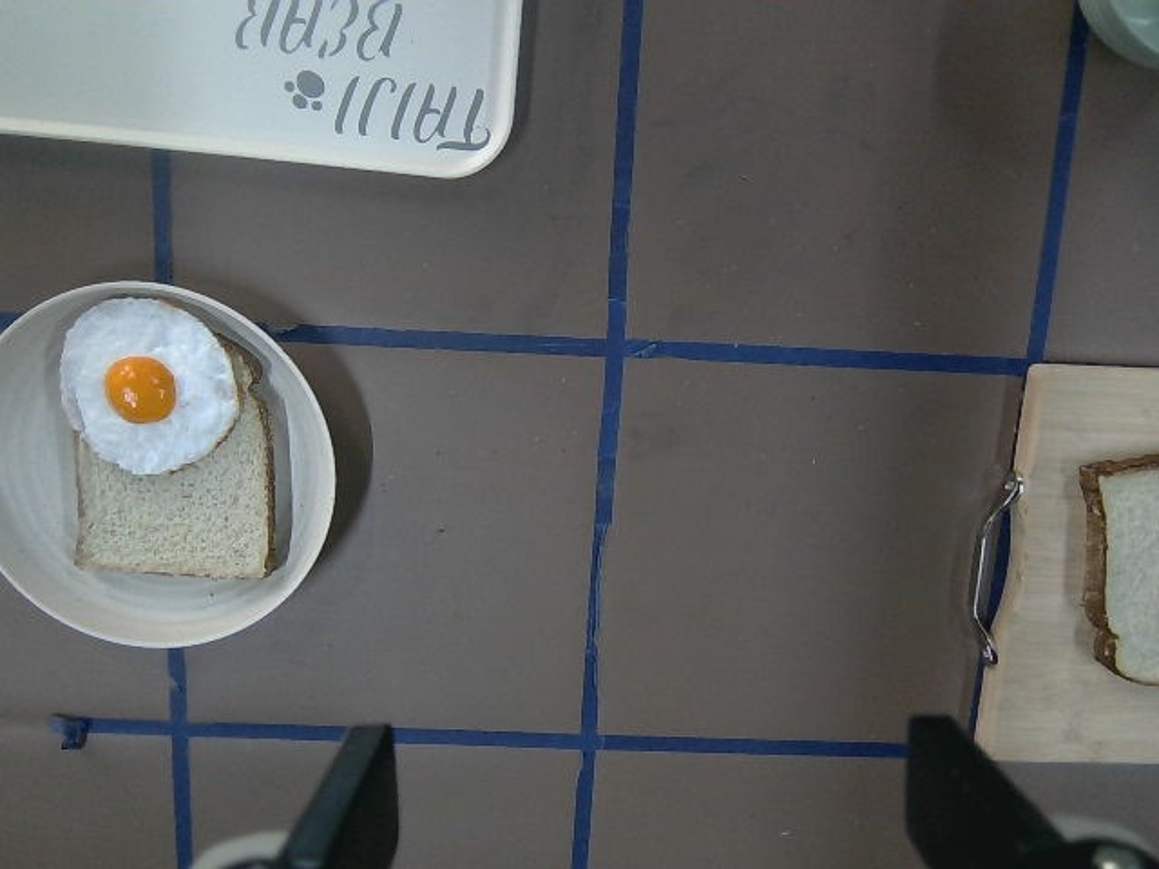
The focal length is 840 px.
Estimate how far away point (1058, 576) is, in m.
0.485
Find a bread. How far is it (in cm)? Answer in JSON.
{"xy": [1120, 489], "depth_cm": 46.2}
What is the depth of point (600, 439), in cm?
47.5
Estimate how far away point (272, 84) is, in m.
0.433
